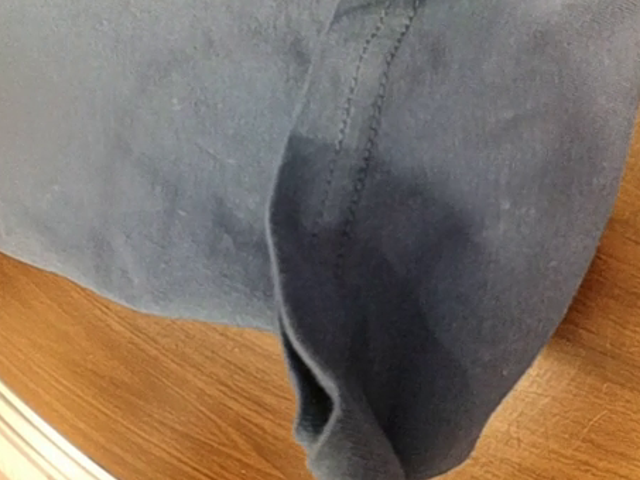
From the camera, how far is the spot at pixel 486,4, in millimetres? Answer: 96 millimetres
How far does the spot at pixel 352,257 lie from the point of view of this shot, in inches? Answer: 4.9 inches
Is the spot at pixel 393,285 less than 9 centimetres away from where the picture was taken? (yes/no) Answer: no
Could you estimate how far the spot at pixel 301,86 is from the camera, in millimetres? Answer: 119 millimetres
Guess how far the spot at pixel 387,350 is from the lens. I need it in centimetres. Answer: 12.0 centimetres
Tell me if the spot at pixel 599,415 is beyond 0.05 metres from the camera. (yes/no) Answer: yes
